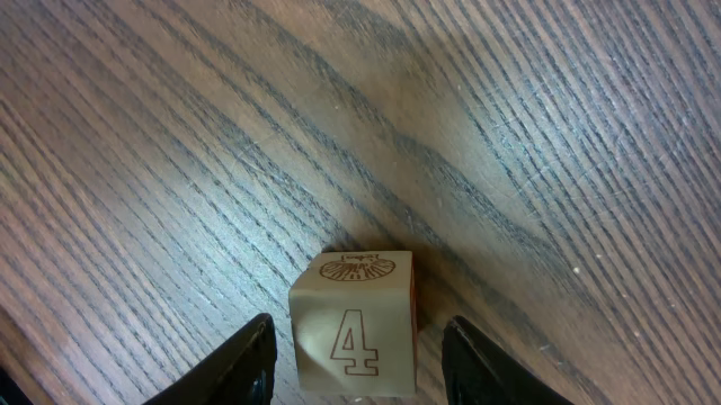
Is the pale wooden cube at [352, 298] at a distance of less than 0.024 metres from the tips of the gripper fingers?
yes
